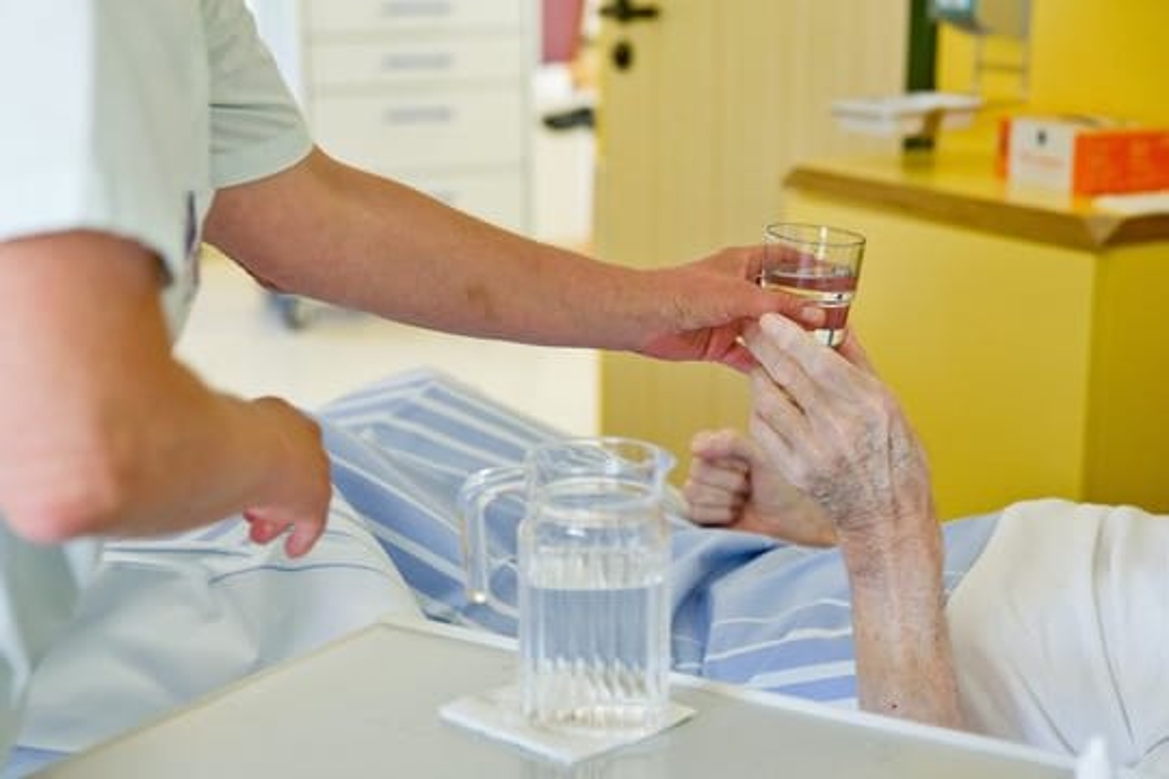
the glass pitcher at pixel (585, 581) maximum length (m): 0.2
the glass pitcher at pixel (585, 581) z distance from camera (m): 1.9
the clear glass tumbler at pixel (815, 269) grip opening (m): 0.1
viewer distance to the clear glass tumbler at pixel (815, 269) (m): 2.4
